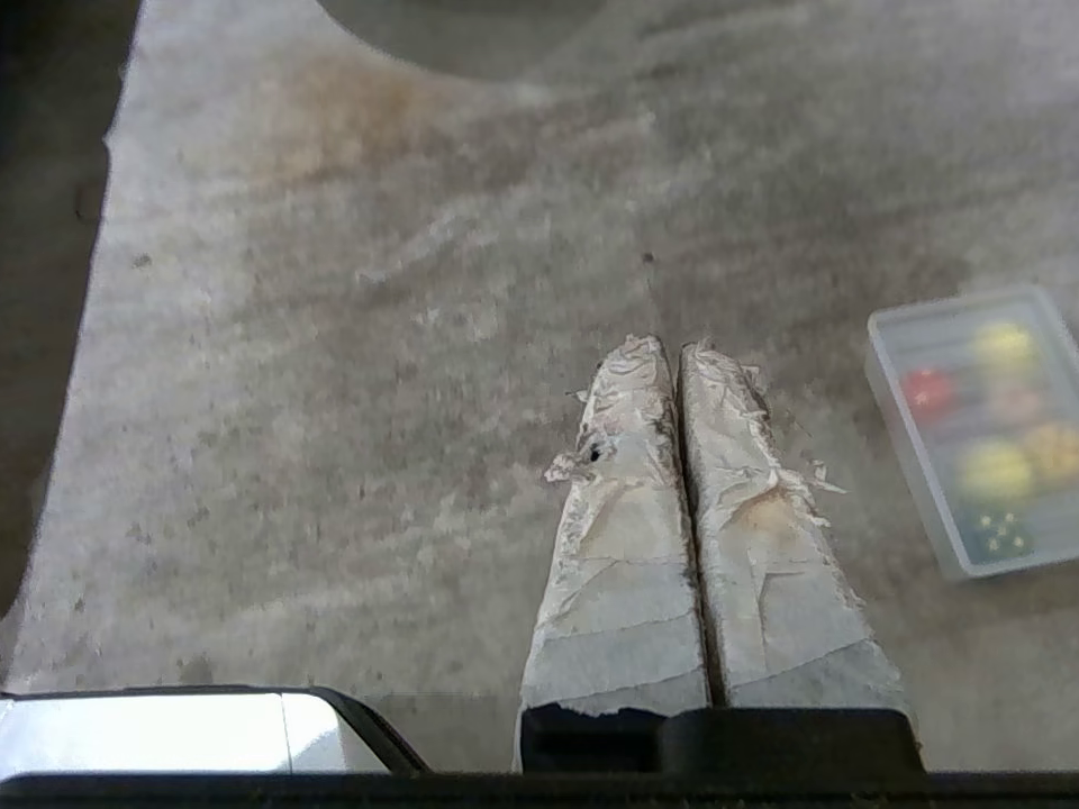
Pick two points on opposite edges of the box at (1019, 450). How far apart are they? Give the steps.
Actual size: about 27.3 cm
Edge pixels: (958, 296), (1063, 562)
Size in the image = sqrt((1063 - 958)^2 + (562 - 296)^2) = 286 px
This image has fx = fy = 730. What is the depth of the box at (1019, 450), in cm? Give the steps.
Depth = focal length * actual size / size in the image = 730 * 27.3 / 286 = 69.7 cm
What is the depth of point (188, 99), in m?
1.10
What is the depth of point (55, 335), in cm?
91.2
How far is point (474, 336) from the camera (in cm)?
85.0
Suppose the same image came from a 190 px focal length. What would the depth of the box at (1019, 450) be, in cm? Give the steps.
Depth = focal length * actual size / size in the image = 190 * 27.3 / 286 = 18.1 cm
